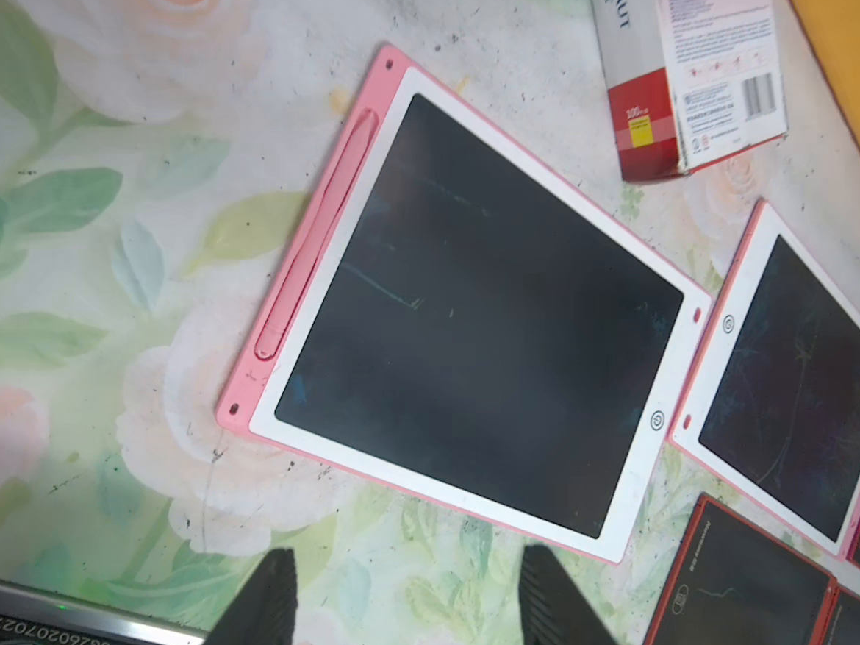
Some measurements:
In reality, the pink tablet is 7.5 inches wide.
The camera sees the pink tablet at a depth of 10.9 inches.
